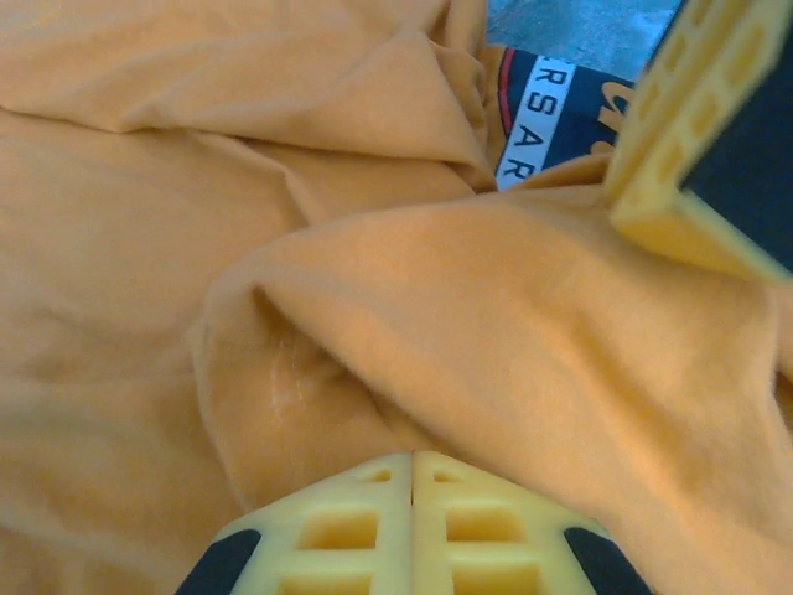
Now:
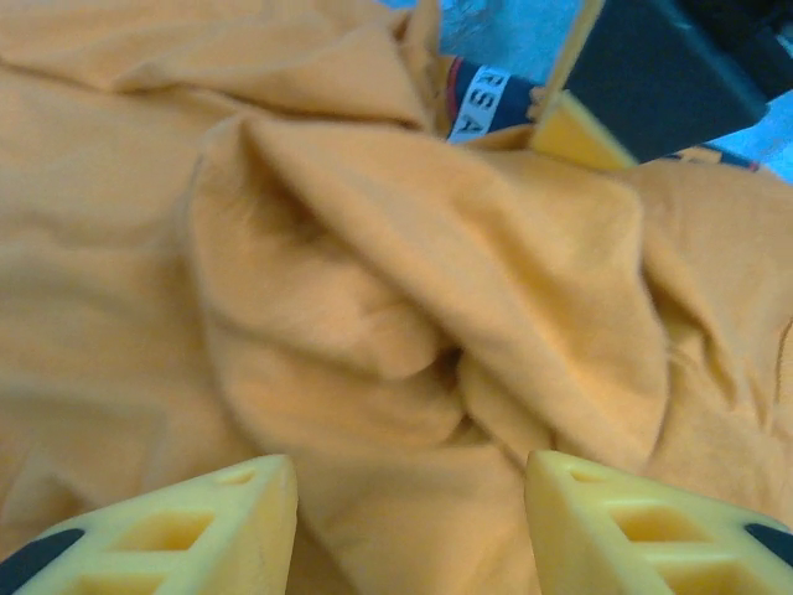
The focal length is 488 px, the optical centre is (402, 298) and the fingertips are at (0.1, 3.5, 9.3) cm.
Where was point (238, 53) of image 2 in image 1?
[250, 83]
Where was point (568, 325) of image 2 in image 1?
[677, 455]
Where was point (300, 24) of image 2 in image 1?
[322, 30]
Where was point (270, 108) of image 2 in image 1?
[293, 148]
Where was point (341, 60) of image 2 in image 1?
[372, 89]
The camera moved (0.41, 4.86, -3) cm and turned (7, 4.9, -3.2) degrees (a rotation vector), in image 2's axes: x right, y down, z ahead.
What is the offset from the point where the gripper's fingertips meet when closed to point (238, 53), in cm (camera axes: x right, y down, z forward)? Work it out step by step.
Same point in image 1: (250, 83)
Lens distortion: small
With the camera's turn undone = (250, 83) rotated by (-7, -4.9, 3.2) degrees = (222, 137)
Shift in y = 137 - 53 = 84 px
Pixels from centre = 137 - 298 = -161 px
Depth = (focal length × move down - pixels from centre × move ahead) / shift = (488 × 4.86 - (-161) × (-3)) / 84 = (2371.68 - 483) / 84 = 1888.68 / 84 = 22.5 cm
Right of the camera ≈ -7.7 cm
Down from the camera ≈ -11.4 cm
From the fingertips = (right, down, depth) - fingertips = (-7.7, -11.4, 22.5) - (0.1, 3.5, 9.3) = (-7.8, -14.9, 13.2) cm
Between the fingers? no
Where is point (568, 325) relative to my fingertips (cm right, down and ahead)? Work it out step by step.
Same point in image 1: (677, 455)
Lens distortion: small
With the camera's turn undone = (677, 455) rotated by (-7, -4.9, 3.2) degrees = (626, 530)
Shift in y = 530 - 325 = 205 px
Pixels from centre = 530 - 298 = 232 px
Depth = (focal length × move down - pixels from centre × move ahead) / shift = (488 × 4.86 - 232 × (-3)) / 205 = (2371.68 - (-696)) / 205 = 3067.68 / 205 = 15.0 cm
Right of the camera = (x - centre x) × depth / focal length = (568 - 402) × 15.0 / 488 = 5.1 cm
Down from the camera = (y - centre y) × depth / focal length = (325 - 298) × 15.0 / 488 = 0.8 cm
From the fingertips = (right, down, depth) - fingertips = (5.1, 0.8, 15.0) - (0.1, 3.5, 9.3) = (5.0, -2.7, 5.7) cm
Between the fingers? no
